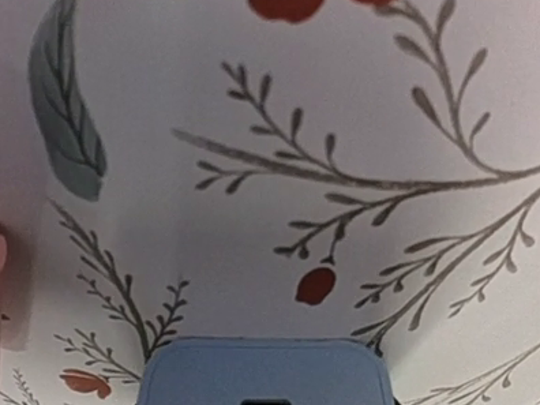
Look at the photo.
The spot at pixel (182, 396) — depth (cm)?

Around 7.1 centimeters.

Please give distance of the spot at pixel (310, 202) from the spot at pixel (107, 332). I need it in cm.

It comes to 4.8 centimeters.

Distance, the spot at pixel (100, 187) to the spot at pixel (213, 375) (cm)?

It comes to 3.7 centimeters.

What's the distance to the spot at pixel (100, 187) from the camera position (cm)?

The camera is 6.2 centimeters from the spot at pixel (100, 187).

Give the 3D distance separating the spot at pixel (502, 329) and the spot at pixel (60, 266). I need it in cm.

Roughly 8.3 centimeters.

Give me the depth of the spot at pixel (213, 375). I need it in cm.

Somewhere near 7.5 centimeters.

